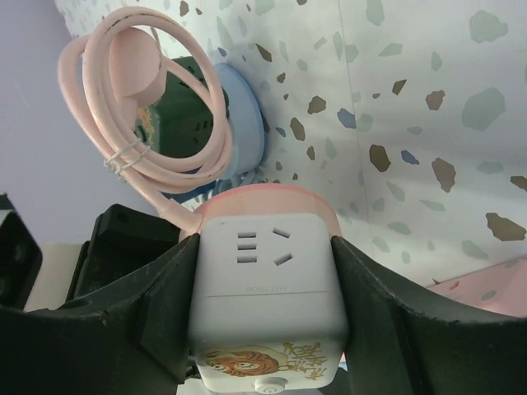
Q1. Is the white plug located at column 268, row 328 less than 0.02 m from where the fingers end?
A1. No.

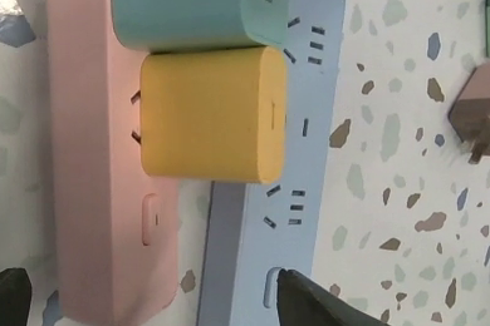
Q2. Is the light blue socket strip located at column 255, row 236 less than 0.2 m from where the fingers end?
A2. Yes.

